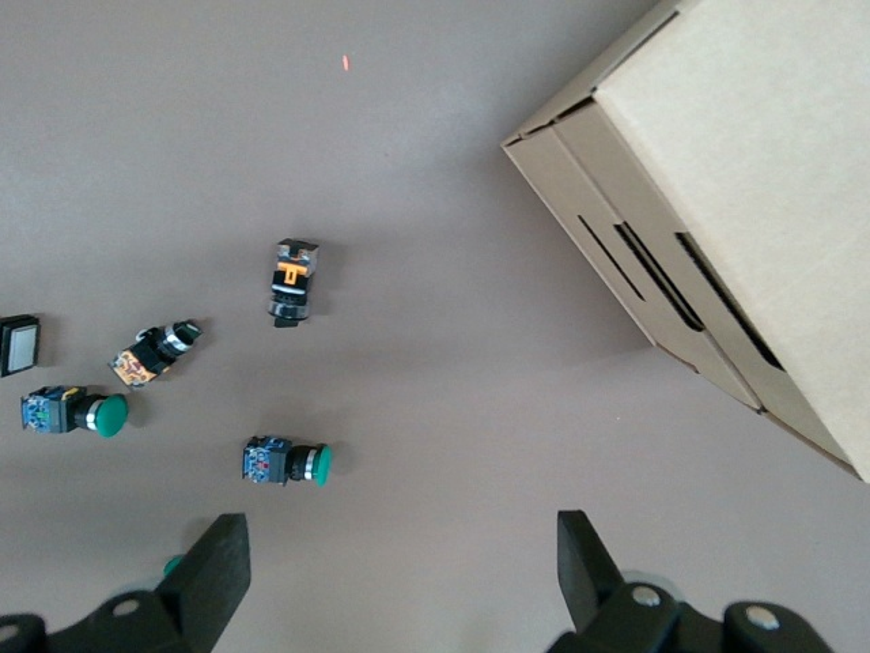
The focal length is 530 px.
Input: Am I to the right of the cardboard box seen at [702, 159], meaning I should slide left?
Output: No
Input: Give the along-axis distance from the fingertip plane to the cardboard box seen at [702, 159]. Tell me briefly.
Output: It's 7.1 cm.
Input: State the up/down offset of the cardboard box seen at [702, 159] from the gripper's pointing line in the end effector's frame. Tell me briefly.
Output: Target offset 12.4 cm up.
